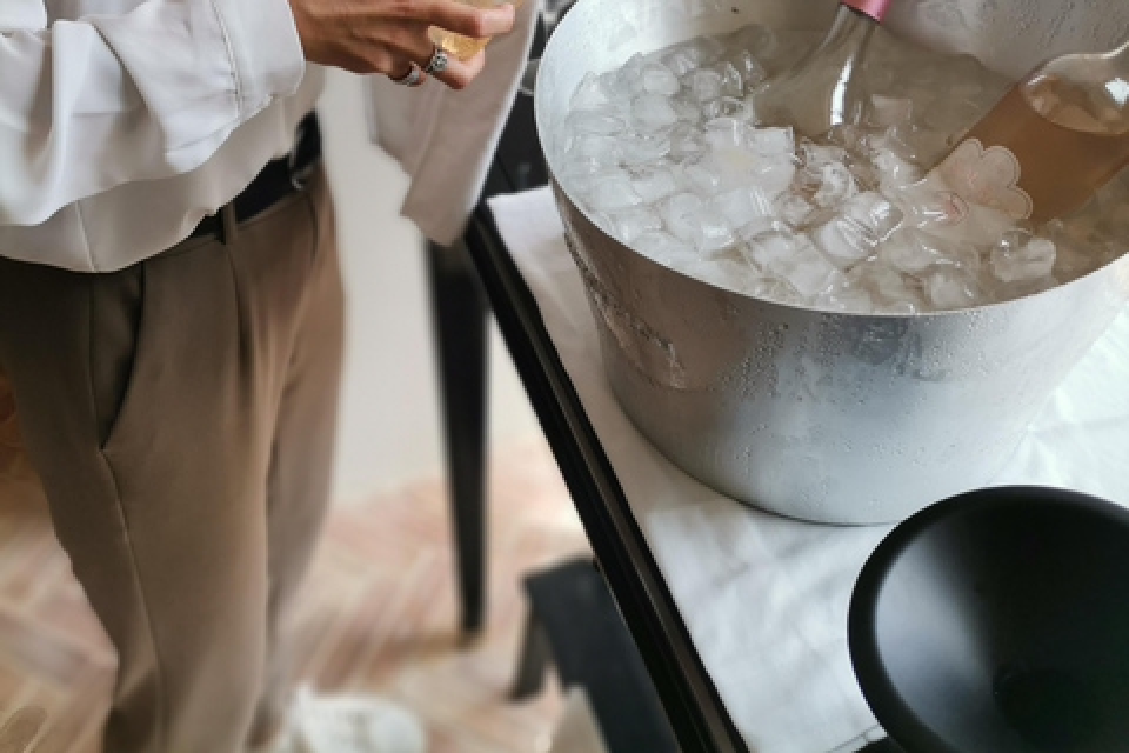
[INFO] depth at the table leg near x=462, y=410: 2.1 m
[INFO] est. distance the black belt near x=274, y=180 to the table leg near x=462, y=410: 0.6 m
